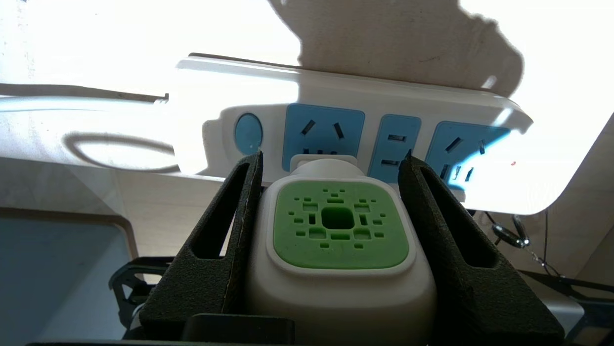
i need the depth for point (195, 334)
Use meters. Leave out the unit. 0.052
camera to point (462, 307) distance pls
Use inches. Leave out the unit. 2.6
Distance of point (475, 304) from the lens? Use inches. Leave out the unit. 2.5
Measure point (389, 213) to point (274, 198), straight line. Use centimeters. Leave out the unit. 3.1
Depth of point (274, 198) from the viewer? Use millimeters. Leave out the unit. 88
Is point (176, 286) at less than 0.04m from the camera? No.
